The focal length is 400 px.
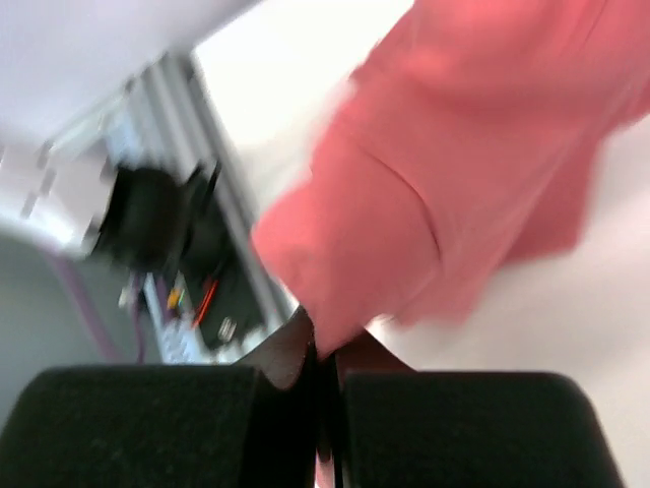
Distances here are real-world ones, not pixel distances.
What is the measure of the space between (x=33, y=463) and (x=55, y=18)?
1.931 feet

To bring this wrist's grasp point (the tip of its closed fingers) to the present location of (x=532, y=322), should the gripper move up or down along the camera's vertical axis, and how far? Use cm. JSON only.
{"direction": "down", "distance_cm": 4.2}

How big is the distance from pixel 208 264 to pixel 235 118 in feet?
0.612

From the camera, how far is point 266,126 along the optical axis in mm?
453

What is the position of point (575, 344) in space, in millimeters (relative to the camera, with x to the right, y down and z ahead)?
(183, 73, 293)

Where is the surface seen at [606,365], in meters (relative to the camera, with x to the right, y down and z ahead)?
(0.199, 0.086, 0.282)

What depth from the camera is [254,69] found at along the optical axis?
1.597ft

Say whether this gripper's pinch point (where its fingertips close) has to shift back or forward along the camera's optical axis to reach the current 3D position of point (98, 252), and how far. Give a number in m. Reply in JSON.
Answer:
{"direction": "forward", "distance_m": 0.138}

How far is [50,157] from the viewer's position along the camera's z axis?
0.883 ft

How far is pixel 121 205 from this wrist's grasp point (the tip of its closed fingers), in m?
0.213

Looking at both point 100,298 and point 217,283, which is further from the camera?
point 100,298

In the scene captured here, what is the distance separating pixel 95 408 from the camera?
3.2 centimetres

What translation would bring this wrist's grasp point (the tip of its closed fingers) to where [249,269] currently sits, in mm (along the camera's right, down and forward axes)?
(-79, 7, 249)

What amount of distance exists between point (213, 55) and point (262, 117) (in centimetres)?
13.9

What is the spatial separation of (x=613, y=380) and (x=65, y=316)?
554mm

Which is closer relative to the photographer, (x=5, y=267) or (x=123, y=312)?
(x=123, y=312)

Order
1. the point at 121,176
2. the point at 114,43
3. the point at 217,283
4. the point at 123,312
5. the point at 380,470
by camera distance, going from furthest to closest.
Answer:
the point at 114,43 → the point at 123,312 → the point at 217,283 → the point at 121,176 → the point at 380,470

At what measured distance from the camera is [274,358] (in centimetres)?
8.4

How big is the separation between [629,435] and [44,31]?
2.253 ft

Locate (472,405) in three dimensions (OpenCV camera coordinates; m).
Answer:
(0.012, 0.013, 0.033)

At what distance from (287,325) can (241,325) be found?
0.291m

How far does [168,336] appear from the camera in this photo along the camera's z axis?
0.414 m

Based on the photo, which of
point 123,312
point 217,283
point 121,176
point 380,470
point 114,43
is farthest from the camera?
point 114,43

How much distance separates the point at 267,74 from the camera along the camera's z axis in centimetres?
47.7

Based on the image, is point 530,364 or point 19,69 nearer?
point 530,364

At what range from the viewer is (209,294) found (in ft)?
1.319

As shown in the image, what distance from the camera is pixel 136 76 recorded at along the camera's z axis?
55.6 cm
